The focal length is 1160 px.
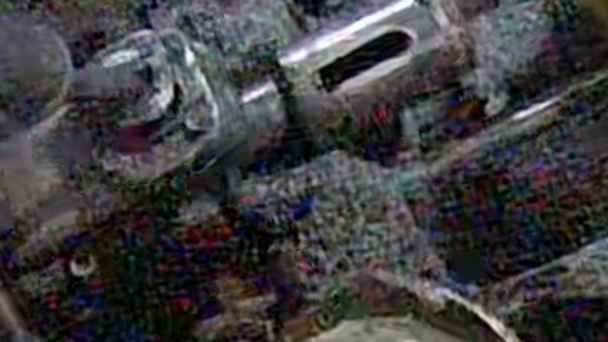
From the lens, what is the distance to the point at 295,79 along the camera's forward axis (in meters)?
0.599

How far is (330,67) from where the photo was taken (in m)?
0.600

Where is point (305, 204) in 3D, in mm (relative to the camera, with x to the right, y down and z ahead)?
(1, 17, 610)

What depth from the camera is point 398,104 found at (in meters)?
0.609

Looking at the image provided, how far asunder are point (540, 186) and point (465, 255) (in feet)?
0.176

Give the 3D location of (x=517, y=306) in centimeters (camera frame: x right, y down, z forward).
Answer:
(11.1, 7.0, 61.8)

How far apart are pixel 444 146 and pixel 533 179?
50 millimetres

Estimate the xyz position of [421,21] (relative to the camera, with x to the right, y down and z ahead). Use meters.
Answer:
(0.060, -0.076, 0.595)

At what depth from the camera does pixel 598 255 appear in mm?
620

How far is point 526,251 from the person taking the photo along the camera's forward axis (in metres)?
0.622

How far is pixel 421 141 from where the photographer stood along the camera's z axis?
616 millimetres

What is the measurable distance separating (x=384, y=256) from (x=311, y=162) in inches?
2.49

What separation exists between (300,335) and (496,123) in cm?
15.2

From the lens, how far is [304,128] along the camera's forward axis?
604 mm

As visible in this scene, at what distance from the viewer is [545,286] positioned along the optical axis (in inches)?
24.45

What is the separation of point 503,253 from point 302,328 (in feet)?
0.373

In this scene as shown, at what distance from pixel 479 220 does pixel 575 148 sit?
6.3cm

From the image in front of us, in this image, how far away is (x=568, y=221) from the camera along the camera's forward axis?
622 mm
